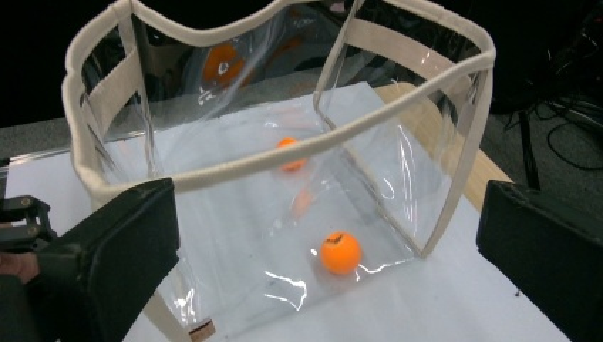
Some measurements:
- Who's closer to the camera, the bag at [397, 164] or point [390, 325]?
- Point [390, 325]
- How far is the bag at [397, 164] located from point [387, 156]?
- 1.8 cm
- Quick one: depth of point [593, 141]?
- 135.1 cm
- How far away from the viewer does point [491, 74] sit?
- 19.7 cm
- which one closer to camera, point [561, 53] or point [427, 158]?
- Point [427, 158]
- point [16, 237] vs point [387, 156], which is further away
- Point [387, 156]
